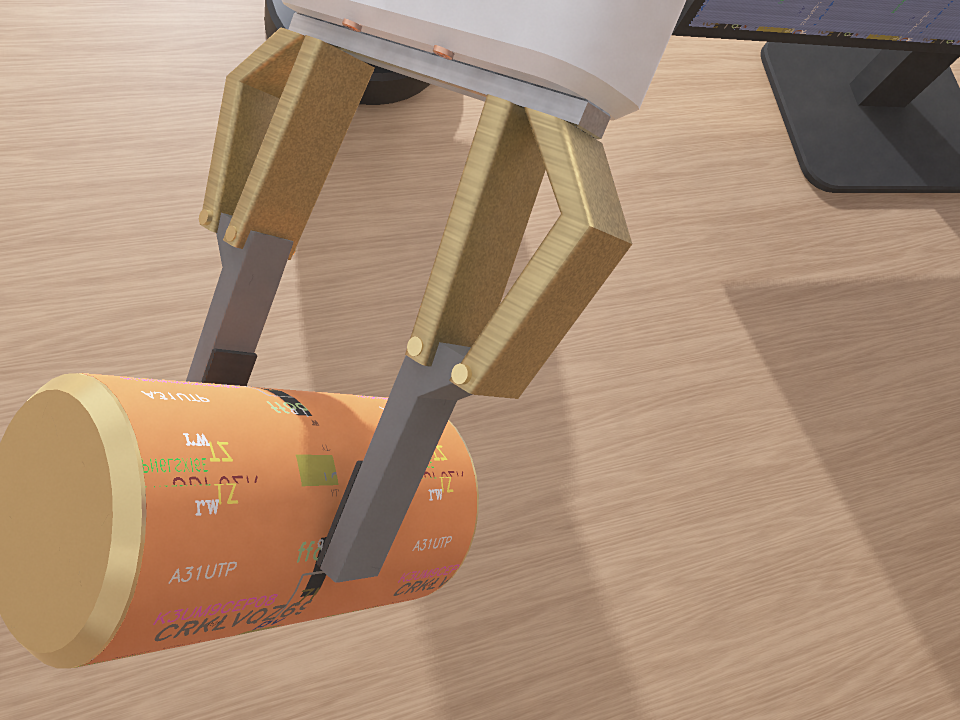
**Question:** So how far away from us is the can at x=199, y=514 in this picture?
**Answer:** Roughly 7.3 inches.

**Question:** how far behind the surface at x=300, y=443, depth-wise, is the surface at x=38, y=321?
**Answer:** Roughly 12.2 inches.

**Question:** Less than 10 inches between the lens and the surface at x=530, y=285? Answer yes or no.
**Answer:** Yes.

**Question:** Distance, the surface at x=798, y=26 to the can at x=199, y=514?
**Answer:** Roughly 25.0 inches.

